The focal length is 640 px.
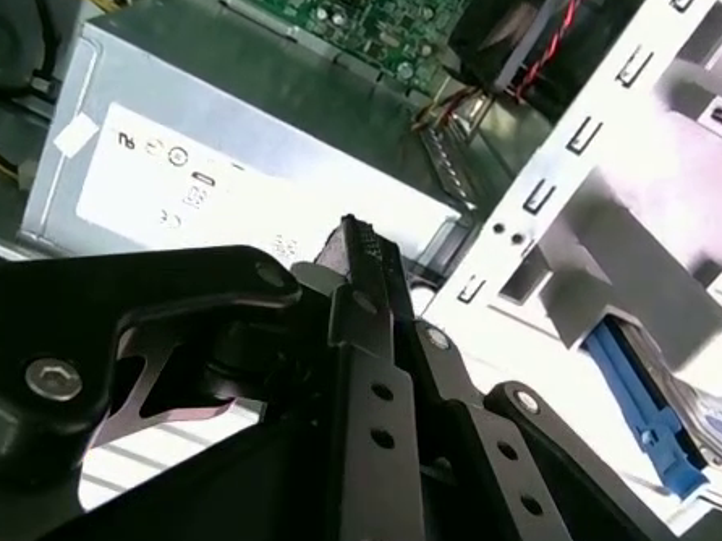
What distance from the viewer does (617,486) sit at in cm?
10.4

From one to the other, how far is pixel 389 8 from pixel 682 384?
0.795ft

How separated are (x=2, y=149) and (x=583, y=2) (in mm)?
263

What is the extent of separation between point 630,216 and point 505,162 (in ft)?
0.442

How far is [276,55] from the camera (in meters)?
0.284

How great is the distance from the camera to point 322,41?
0.333 m

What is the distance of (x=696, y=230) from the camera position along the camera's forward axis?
39.4 centimetres

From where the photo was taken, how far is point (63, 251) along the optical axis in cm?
22.1

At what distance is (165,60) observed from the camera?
195 millimetres

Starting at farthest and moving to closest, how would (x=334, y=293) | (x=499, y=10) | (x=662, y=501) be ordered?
(x=662, y=501)
(x=499, y=10)
(x=334, y=293)

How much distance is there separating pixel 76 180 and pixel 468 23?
0.165 meters

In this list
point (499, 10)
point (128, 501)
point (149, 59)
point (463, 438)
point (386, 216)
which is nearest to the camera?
point (128, 501)

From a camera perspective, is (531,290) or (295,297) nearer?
(295,297)

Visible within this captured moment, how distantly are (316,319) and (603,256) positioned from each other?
0.293 m

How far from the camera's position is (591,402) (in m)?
0.464

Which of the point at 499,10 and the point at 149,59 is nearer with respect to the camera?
the point at 149,59

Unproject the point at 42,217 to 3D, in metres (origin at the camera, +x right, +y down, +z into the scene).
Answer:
(-0.110, -0.018, 0.214)

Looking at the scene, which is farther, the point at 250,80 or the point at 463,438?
the point at 250,80

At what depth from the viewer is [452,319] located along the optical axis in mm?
224

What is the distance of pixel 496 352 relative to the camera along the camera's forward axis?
0.441 m

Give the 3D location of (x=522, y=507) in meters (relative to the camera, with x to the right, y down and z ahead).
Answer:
(0.021, 0.030, 0.082)

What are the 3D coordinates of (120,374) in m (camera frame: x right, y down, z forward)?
(-0.036, 0.016, 0.093)

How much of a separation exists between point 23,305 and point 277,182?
0.138 metres
